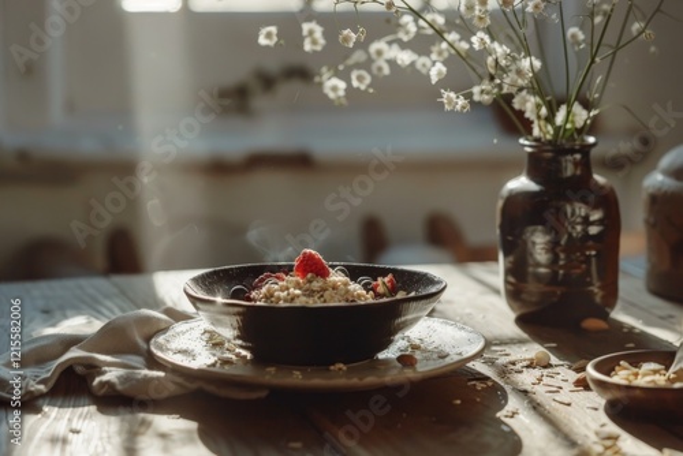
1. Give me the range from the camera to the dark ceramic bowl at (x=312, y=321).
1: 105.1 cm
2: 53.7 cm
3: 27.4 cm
1
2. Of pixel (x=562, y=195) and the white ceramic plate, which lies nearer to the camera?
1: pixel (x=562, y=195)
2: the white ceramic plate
2
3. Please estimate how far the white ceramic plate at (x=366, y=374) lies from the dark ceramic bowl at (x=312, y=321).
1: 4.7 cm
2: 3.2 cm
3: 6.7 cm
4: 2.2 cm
1
